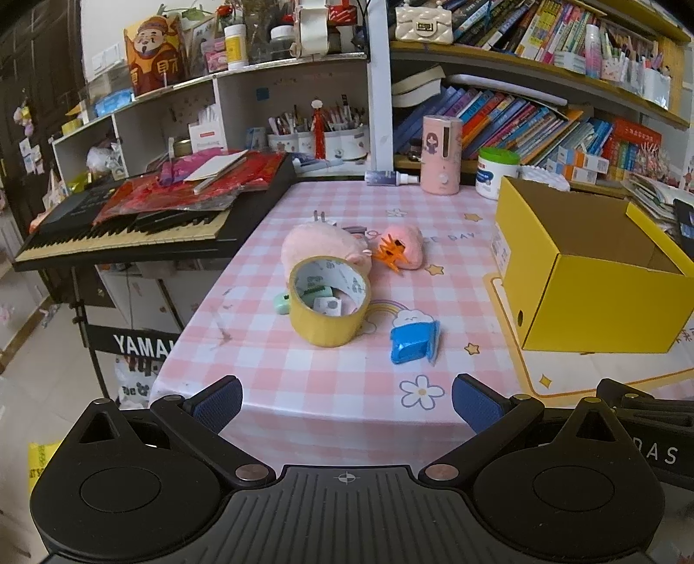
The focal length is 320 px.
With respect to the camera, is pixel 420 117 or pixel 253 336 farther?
pixel 420 117

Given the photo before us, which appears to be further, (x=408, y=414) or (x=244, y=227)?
(x=244, y=227)

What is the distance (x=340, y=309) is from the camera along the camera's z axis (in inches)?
14.00

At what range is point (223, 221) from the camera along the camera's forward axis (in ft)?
1.82

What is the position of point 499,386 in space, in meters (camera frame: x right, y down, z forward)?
(0.143, 0.082, 0.278)

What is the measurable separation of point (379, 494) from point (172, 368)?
1.076 feet

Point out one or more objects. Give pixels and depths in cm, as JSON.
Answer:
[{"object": "checked tablecloth", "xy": [304, 381], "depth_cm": 29.8}]

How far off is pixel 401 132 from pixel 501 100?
0.28 m

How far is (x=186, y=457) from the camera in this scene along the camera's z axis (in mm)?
60

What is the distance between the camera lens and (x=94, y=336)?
37.12 inches

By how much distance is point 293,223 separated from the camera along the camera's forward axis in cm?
56.4

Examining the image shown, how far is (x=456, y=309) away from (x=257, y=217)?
39.9 cm

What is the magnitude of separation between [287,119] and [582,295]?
2.990 ft

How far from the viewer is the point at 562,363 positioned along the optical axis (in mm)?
288

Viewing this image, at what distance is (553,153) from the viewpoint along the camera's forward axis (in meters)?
0.68

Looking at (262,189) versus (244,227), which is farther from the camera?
(262,189)

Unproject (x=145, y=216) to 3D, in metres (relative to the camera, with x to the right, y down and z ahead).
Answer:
(-0.403, -0.165, 0.537)

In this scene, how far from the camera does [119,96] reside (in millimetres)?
680
